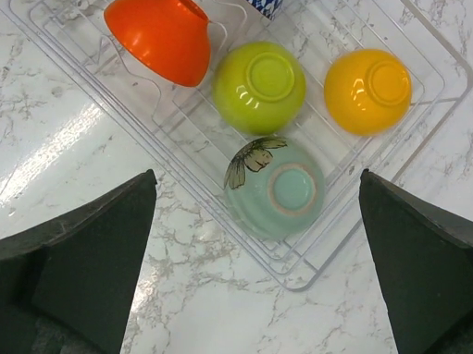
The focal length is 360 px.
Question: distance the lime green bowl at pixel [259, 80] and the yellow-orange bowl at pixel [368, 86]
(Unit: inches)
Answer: ~4.9 inches

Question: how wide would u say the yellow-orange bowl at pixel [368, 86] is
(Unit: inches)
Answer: ~3.9 inches

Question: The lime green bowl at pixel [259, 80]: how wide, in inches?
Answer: ~3.9 inches

